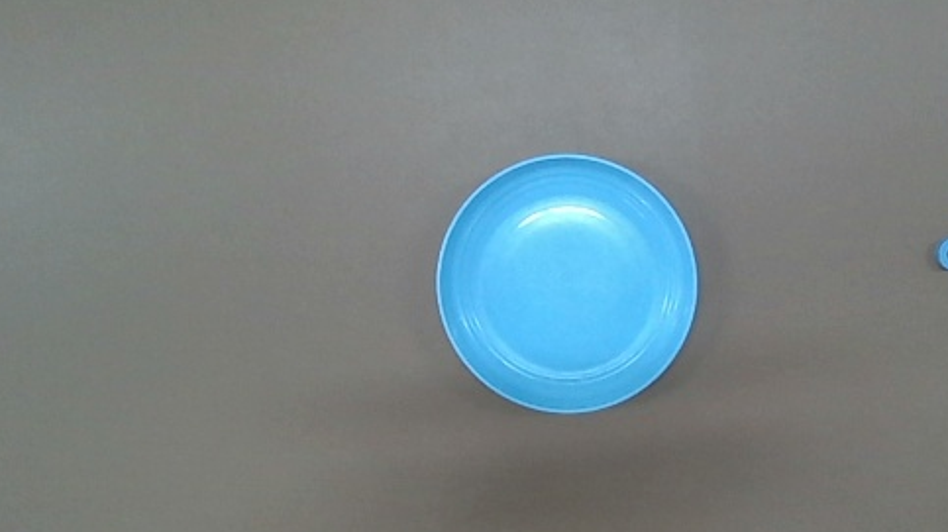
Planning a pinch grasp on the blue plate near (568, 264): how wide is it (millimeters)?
195
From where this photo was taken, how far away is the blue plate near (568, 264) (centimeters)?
58.9
